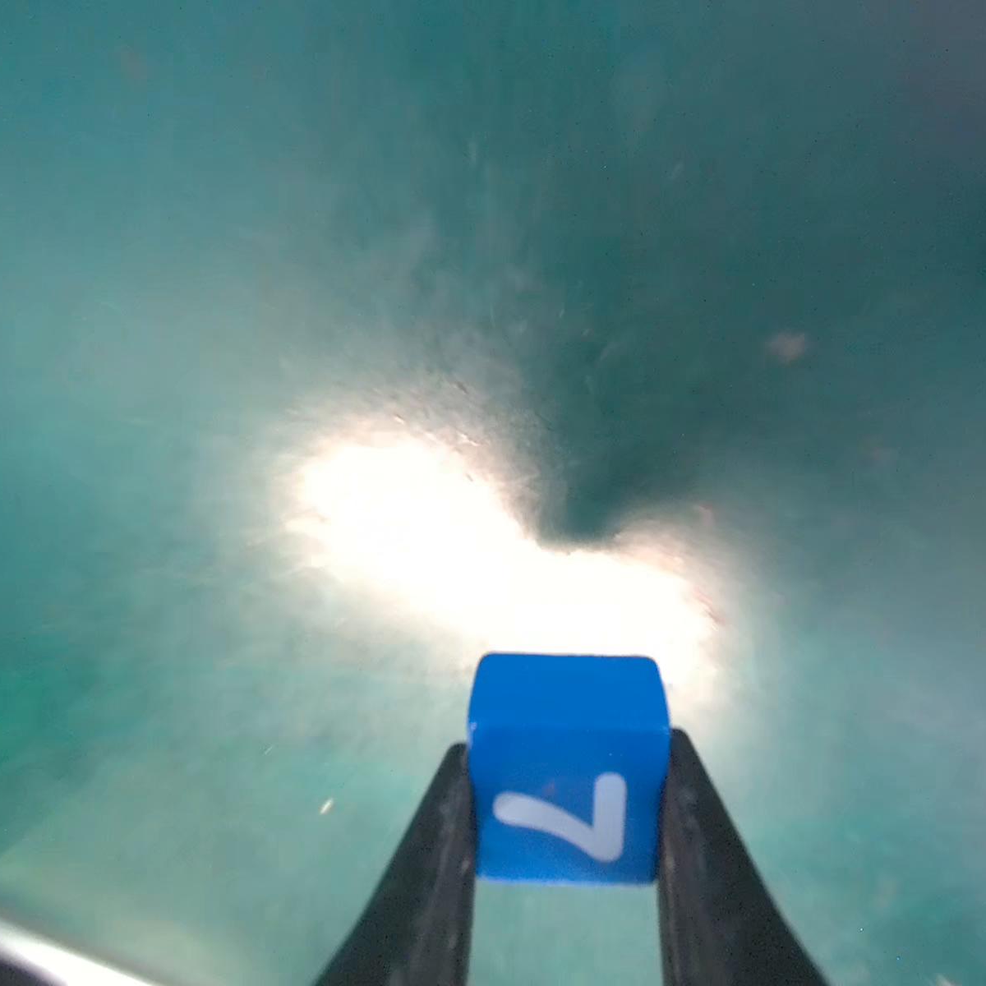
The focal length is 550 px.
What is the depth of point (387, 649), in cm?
14.7
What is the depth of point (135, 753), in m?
0.163
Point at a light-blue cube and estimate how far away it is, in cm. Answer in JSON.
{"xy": [571, 730], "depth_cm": 8.2}
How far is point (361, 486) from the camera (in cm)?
13.5
